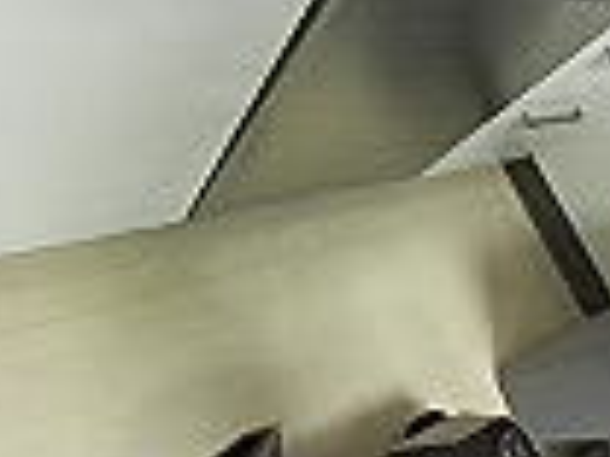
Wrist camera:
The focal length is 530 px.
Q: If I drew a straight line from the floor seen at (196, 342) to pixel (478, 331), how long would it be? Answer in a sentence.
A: The real-world distance between the floor seen at (196, 342) and pixel (478, 331) is approximately 28.7 in.
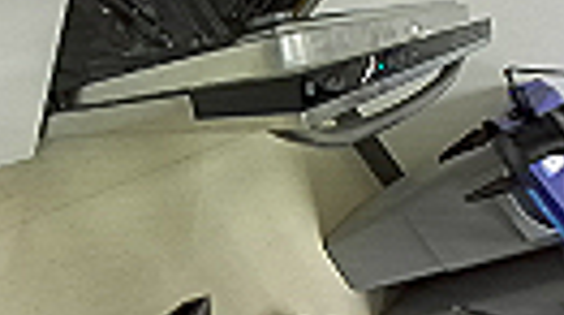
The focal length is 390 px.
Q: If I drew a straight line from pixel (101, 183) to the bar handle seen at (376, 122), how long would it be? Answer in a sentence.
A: The real-world distance between pixel (101, 183) and the bar handle seen at (376, 122) is approximately 29.4 in.
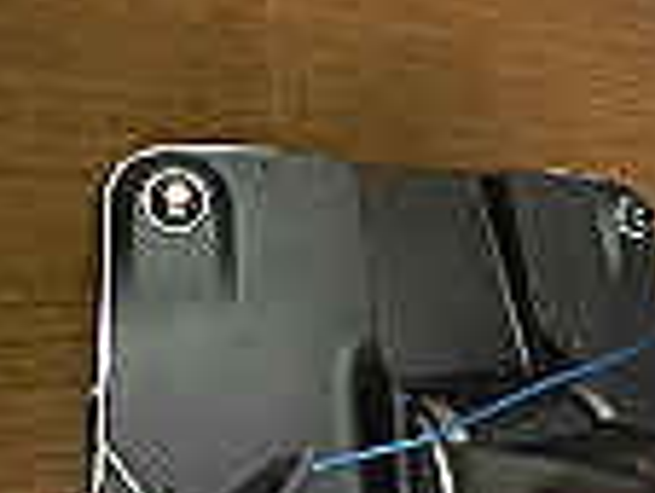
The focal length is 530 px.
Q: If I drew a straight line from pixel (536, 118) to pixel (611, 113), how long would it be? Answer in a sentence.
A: The real-world distance between pixel (536, 118) and pixel (611, 113) is approximately 8.3 in.
